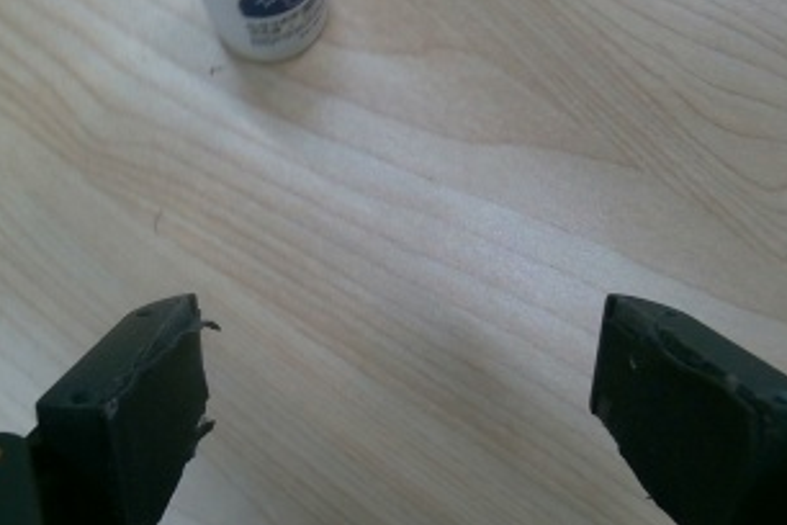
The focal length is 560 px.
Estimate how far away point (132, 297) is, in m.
0.143
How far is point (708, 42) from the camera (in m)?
0.146
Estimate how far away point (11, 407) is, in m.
0.142
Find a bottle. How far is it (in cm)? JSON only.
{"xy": [266, 21], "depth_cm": 12.6}
